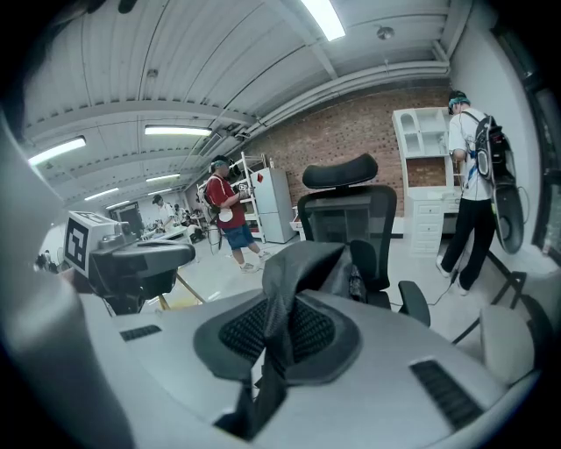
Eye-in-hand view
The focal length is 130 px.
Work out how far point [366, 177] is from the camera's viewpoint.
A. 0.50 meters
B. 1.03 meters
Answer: A. 0.50 meters
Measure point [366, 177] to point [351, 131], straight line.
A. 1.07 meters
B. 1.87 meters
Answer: B. 1.87 meters
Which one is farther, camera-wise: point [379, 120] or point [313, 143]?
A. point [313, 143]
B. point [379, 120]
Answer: A. point [313, 143]
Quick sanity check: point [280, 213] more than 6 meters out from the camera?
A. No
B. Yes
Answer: A. No
